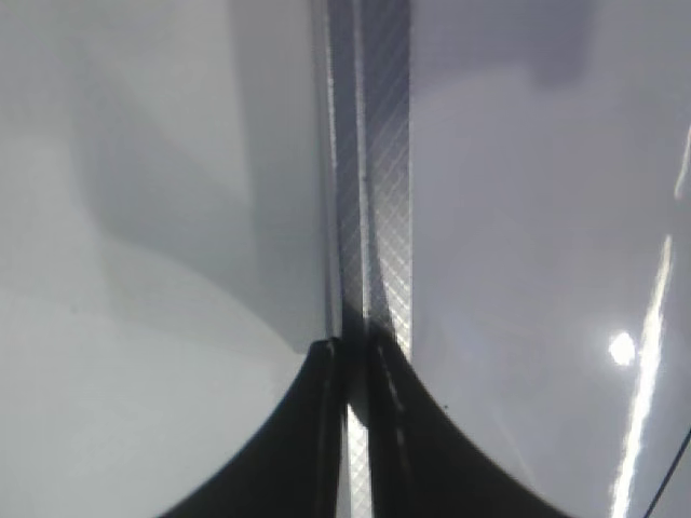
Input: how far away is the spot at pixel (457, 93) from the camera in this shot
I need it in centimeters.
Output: 11.6
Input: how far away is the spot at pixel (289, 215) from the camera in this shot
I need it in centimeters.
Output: 12.0
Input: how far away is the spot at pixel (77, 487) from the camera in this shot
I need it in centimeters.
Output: 13.9
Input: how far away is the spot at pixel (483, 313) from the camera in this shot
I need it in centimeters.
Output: 13.9
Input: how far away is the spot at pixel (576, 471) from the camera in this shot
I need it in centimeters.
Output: 16.4
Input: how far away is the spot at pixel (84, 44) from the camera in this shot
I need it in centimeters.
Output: 10.1
